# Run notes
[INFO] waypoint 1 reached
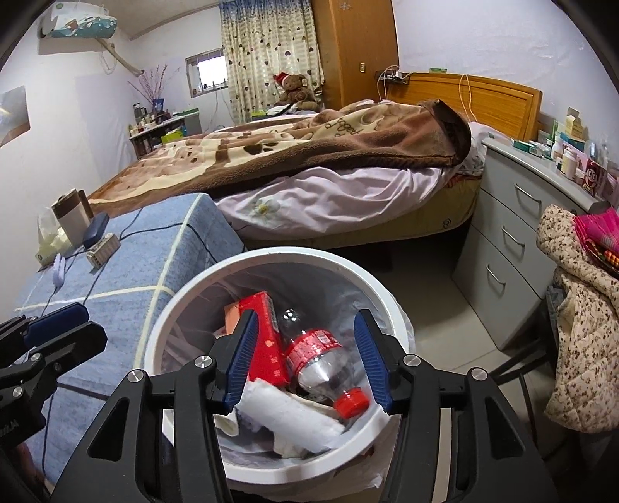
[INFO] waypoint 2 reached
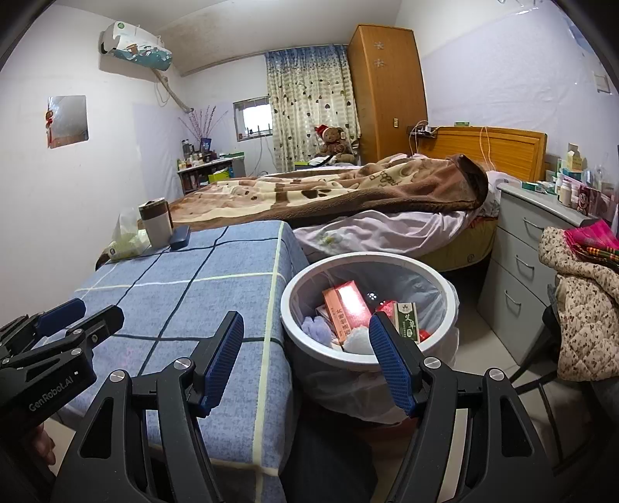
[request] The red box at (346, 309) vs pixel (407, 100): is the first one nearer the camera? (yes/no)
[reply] Yes
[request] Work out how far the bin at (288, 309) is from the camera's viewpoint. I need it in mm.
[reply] 298
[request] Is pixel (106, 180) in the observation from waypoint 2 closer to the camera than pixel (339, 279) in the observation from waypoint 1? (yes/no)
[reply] No
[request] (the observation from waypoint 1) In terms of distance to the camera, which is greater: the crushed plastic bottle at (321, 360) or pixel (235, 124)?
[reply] pixel (235, 124)
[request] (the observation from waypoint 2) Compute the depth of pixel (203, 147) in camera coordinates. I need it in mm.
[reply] 2574
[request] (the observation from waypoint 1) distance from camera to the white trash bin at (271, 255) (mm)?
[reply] 271
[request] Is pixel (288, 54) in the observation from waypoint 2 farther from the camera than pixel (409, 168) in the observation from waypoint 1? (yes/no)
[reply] Yes
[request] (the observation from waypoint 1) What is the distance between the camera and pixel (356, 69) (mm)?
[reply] 1449
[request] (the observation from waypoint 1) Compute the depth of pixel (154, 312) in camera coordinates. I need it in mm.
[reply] 229
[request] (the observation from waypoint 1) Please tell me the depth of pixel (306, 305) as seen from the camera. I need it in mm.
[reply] 290
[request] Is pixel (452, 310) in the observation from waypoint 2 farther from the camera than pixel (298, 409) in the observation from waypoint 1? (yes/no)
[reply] Yes
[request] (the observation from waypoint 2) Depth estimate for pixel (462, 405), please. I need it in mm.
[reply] 60
